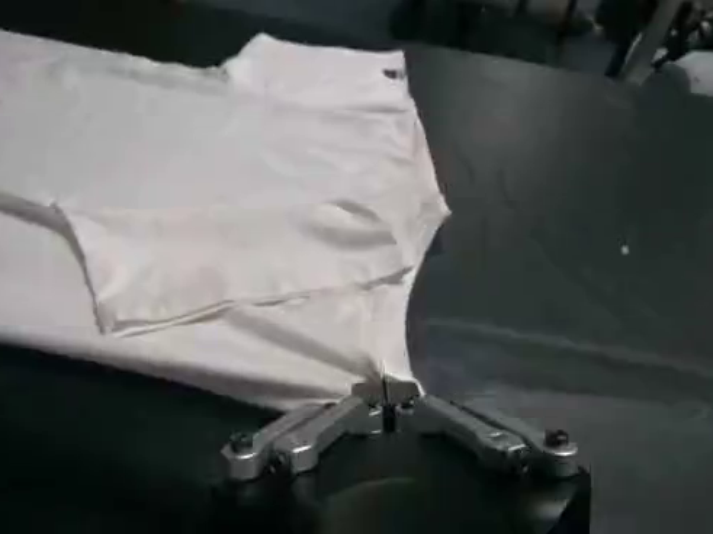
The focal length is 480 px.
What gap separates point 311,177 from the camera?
0.36m

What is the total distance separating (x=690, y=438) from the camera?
243mm

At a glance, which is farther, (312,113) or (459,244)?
(312,113)

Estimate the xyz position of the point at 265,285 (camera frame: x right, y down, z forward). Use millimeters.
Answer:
(-53, 11, 277)

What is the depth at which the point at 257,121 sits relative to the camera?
1.363ft

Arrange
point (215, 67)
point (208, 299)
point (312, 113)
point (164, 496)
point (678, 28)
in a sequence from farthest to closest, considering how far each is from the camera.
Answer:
point (678, 28)
point (215, 67)
point (312, 113)
point (208, 299)
point (164, 496)

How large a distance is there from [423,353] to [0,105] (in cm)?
40.8

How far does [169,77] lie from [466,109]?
11.75 inches

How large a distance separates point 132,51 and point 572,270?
50.9 cm

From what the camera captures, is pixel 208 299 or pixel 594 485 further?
pixel 208 299

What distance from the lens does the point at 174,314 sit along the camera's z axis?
0.26 metres

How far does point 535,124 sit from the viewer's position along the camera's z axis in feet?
1.59

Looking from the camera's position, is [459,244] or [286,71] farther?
[286,71]

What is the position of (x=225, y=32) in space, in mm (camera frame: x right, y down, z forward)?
(-162, -291, 590)

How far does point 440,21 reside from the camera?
1483 mm

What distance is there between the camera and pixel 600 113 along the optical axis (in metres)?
0.52

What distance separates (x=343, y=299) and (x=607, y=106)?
43.7 cm

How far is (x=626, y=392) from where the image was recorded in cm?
26.0

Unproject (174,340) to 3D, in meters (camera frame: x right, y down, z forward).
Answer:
(-0.094, 0.038, 0.246)

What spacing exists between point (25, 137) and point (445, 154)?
0.34m

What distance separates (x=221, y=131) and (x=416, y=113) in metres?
0.18

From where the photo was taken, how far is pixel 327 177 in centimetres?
36.4

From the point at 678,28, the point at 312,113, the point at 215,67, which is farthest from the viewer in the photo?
the point at 678,28
